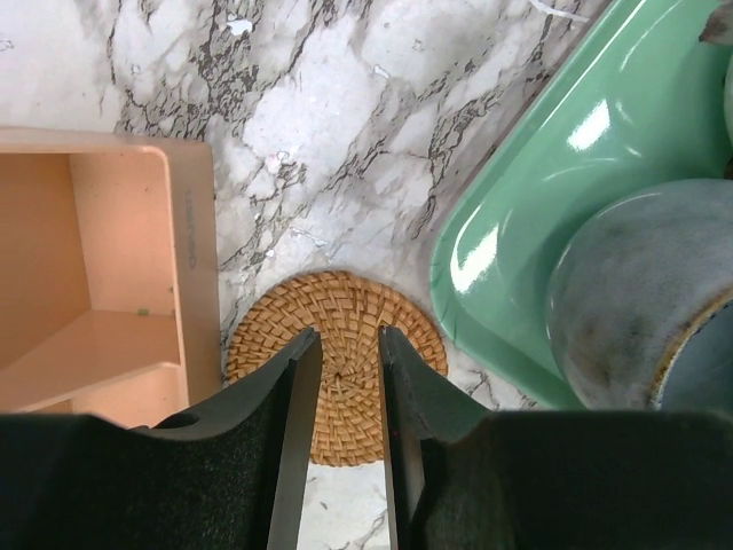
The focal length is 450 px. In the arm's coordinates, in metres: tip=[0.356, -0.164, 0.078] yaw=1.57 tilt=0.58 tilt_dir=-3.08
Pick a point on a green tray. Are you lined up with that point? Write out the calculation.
Green tray: at (627, 120)
Where the gripper would land: (358, 285)
Error right in the picture: about 0.108 m
Error up in the picture: about 0.070 m
Picture right, in the arm's axes = (cos(yaw), sin(yaw)) = (cos(1.57), sin(1.57)) = (0.001, 1.000)
Picture up, in the arm's axes = (-sin(yaw), cos(yaw)) = (-1.000, 0.001)
Move = error right * picture right + error up * picture up = 0.108 * (0.001, 1.000) + 0.070 * (-1.000, 0.001) = (-0.070, 0.108) m
New position = tip + move = (0.356, -0.164) + (-0.070, 0.108) = (0.286, -0.056) m
Distance to move = sqrt((-0.070)^2 + 0.108^2) = 0.129 m
Lined up (within 0.02 m)? 0.129 >= 0.02, so no
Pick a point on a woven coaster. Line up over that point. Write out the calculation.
Woven coaster: at (347, 306)
Where the gripper would land: (358, 285)
Error right in the picture: about -0.005 m
Error up in the picture: about -0.011 m
Picture right, in the arm's axes = (cos(yaw), sin(yaw)) = (cos(1.57), sin(1.57)) = (0.001, 1.000)
Picture up, in the arm's axes = (-sin(yaw), cos(yaw)) = (-1.000, 0.001)
Move = error right * picture right + error up * picture up = -0.005 * (0.001, 1.000) + (-0.011) * (-1.000, 0.001) = (0.011, -0.005) m
New position = tip + move = (0.356, -0.164) + (0.011, -0.005) = (0.367, -0.169) m
Distance to move = sqrt(0.011^2 + (-0.005)^2) = 0.012 m
Lined up already (within 0.02 m)? 0.012 < 0.02, so yes
